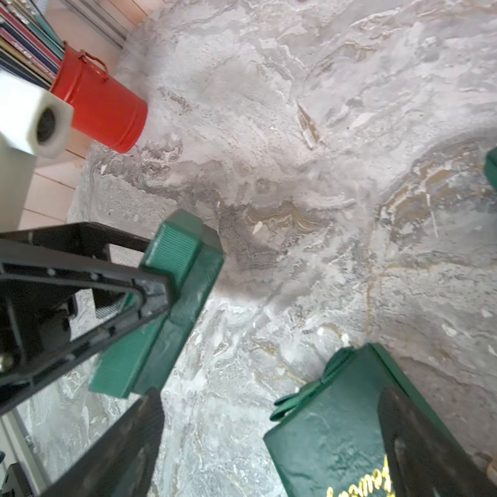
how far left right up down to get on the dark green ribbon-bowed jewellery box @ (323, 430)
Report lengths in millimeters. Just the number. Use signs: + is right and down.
(24, 56)
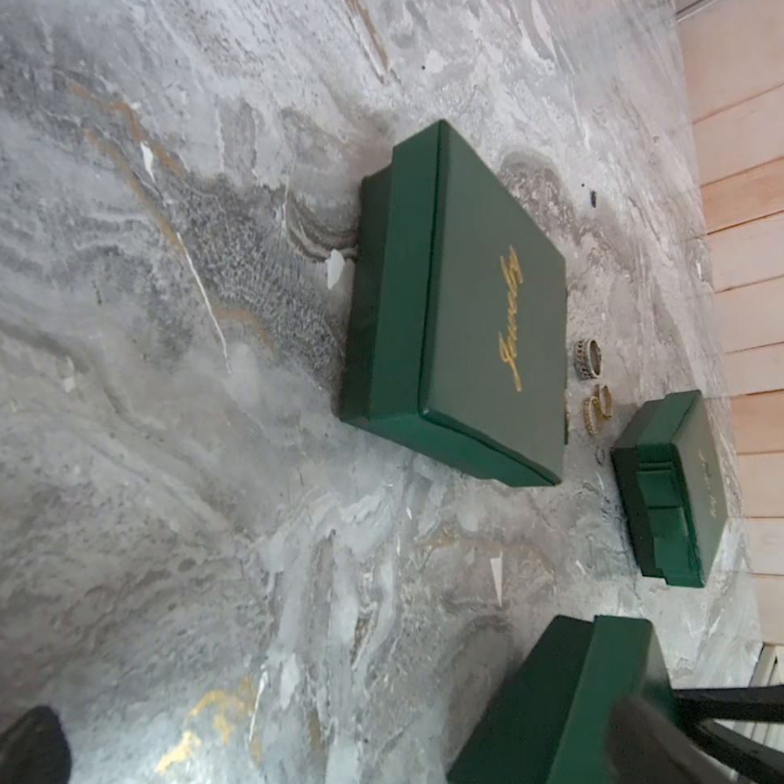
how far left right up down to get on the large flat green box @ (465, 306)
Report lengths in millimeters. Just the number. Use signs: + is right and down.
(36, -45)
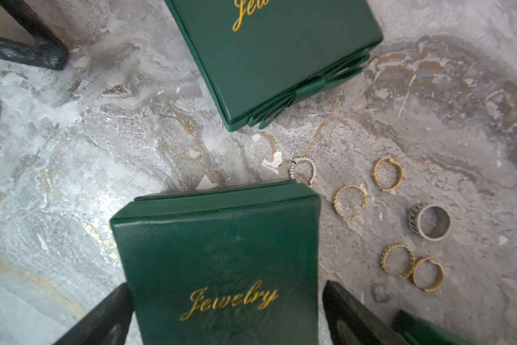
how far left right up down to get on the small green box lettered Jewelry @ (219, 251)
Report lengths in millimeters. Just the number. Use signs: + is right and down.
(-5, -27)
